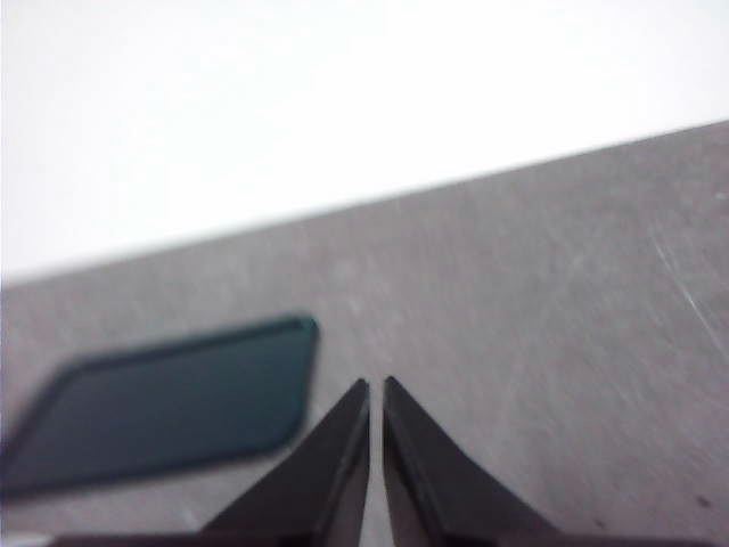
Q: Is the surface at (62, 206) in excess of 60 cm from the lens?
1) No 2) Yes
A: 2)
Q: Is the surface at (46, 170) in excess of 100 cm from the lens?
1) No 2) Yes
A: 1)
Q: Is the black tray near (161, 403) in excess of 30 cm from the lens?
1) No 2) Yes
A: 2)
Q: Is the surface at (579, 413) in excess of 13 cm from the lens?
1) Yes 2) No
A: 1)
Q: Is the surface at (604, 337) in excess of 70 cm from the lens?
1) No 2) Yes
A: 1)
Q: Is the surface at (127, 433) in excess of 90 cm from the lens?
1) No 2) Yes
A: 1)
